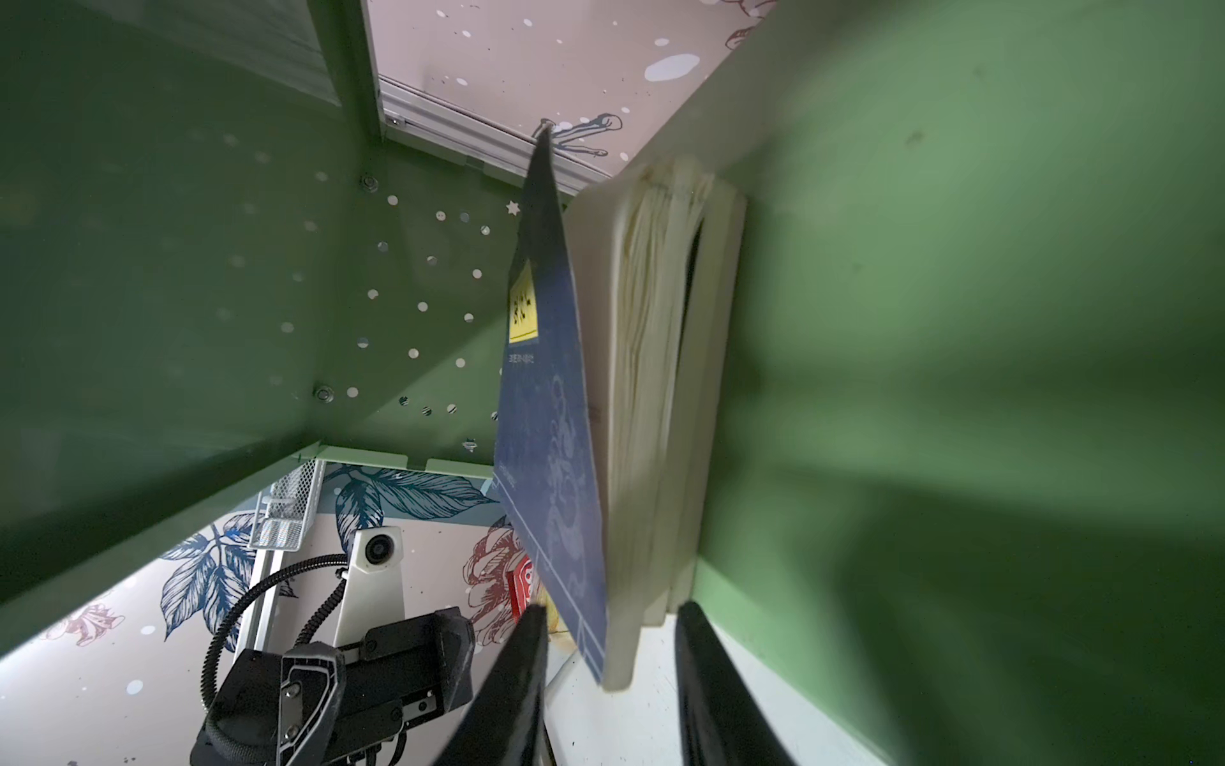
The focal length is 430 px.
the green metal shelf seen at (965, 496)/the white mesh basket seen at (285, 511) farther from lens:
the white mesh basket
